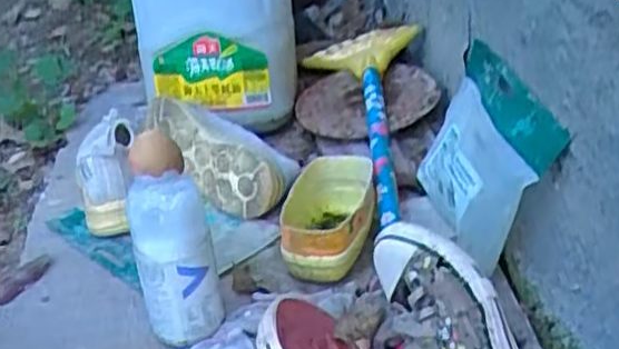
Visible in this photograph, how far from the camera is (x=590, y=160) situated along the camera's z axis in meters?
0.601

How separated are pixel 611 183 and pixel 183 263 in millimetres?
338

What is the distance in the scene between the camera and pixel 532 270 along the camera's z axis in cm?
74.6

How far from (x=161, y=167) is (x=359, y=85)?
465mm

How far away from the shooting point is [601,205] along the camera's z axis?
58.7 cm

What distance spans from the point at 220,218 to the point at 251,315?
0.673 ft

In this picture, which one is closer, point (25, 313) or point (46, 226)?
point (25, 313)

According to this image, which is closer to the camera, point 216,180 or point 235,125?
point 216,180

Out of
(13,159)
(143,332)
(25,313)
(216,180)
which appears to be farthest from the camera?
(13,159)

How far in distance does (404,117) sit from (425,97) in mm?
54

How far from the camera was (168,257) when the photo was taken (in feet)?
2.115

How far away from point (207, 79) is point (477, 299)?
555 millimetres

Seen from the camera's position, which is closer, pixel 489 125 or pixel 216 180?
pixel 489 125

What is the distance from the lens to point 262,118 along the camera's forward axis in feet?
3.389

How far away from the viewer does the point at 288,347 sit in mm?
595

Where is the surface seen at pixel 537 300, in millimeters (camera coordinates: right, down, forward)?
(210, 117, 724)

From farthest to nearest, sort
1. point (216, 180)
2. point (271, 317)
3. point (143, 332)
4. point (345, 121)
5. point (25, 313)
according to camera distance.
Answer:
point (345, 121) → point (216, 180) → point (25, 313) → point (143, 332) → point (271, 317)

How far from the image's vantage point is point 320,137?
0.981 meters

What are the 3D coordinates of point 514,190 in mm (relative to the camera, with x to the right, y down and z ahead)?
(174, 14, 667)

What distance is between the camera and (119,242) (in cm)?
85.2

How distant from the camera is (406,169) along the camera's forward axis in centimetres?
89.6

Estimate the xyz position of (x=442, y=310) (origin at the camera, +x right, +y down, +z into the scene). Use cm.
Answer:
(9.5, 9.8, 56.1)

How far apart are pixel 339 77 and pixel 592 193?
1.704 feet
